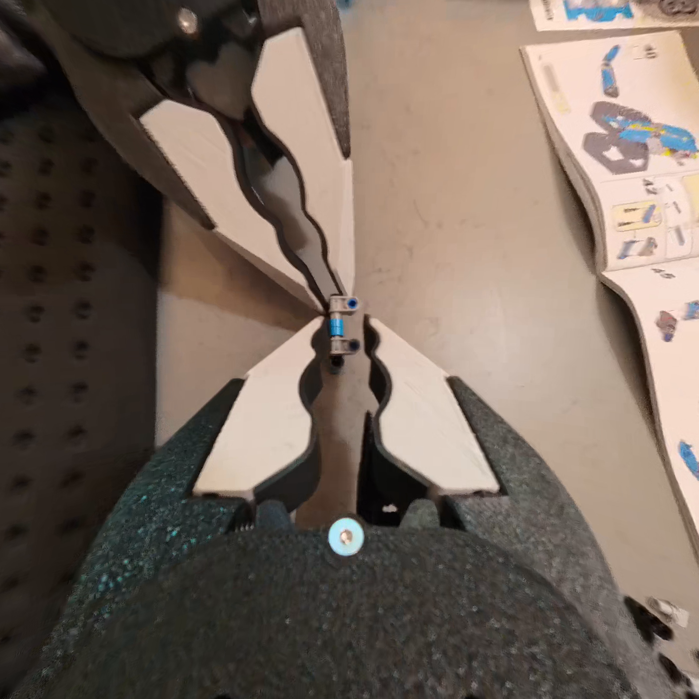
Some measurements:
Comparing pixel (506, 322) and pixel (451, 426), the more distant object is pixel (506, 322).
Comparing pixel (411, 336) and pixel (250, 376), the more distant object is pixel (411, 336).
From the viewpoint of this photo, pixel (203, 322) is 7 inches away.
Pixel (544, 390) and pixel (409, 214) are 6 inches apart.
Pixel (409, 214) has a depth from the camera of 8 inches.
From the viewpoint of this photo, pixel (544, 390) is 7 inches away.
